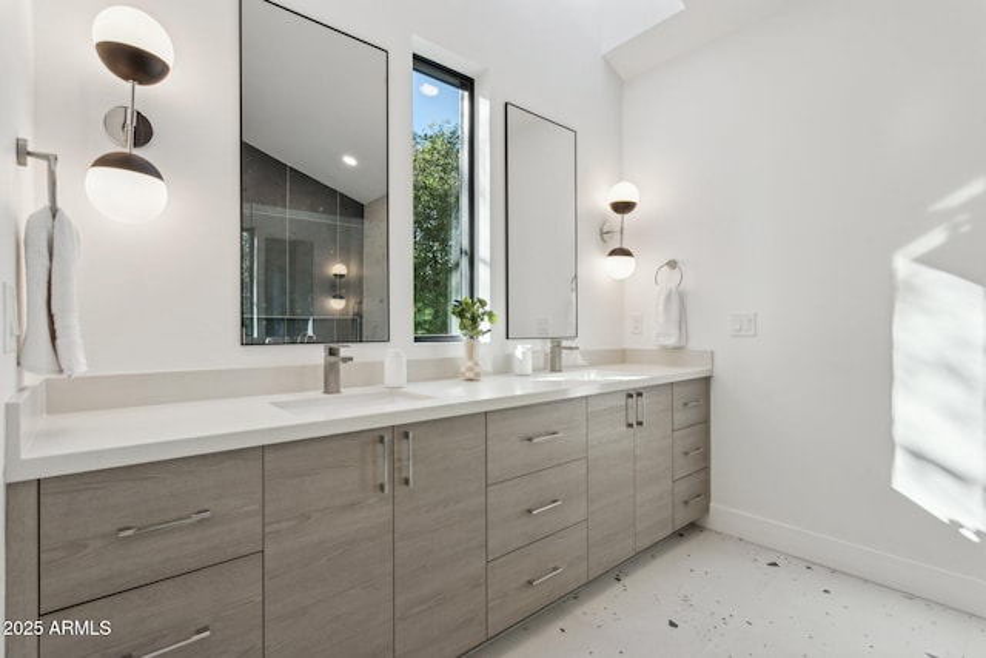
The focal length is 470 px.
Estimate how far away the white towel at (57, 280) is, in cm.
97.1
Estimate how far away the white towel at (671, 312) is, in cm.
258.2
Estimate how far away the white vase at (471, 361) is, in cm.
199.9
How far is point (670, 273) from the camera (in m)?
2.651
